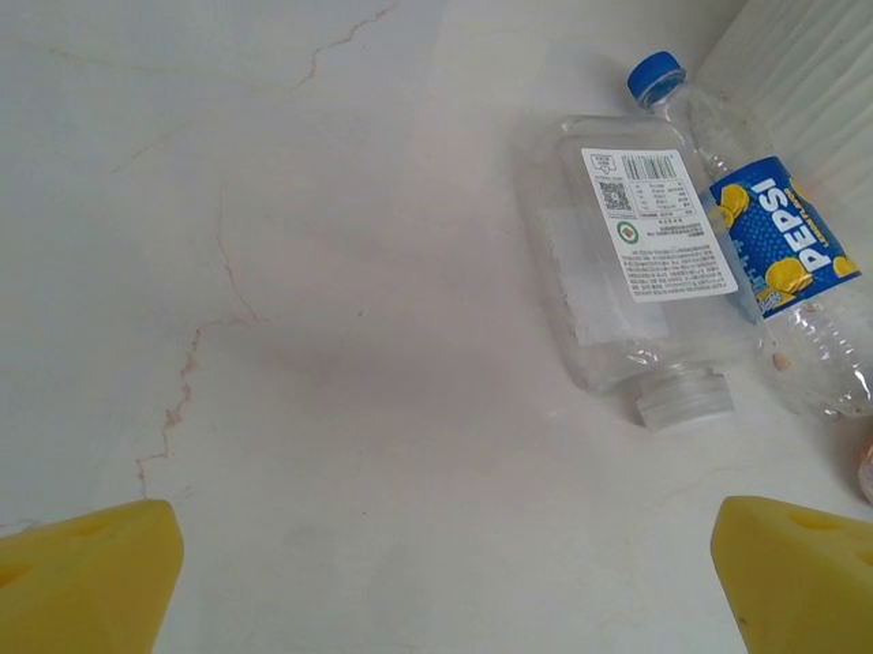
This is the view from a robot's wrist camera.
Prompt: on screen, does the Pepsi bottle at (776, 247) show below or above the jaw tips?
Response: Above

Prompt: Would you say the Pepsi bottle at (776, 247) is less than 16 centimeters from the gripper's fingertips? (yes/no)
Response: No

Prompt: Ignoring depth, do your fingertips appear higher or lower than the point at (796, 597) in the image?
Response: Higher

